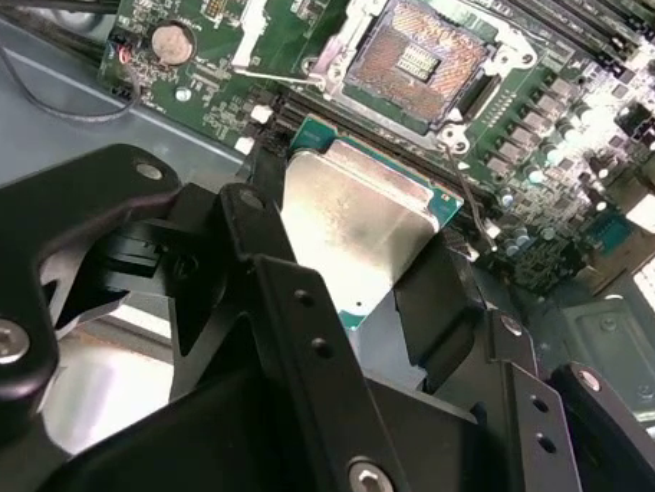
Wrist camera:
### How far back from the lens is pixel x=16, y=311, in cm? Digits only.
6.6

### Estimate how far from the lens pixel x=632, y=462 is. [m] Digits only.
0.099

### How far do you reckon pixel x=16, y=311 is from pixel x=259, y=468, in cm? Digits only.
3.5

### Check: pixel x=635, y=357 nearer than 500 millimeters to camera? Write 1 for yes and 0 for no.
1

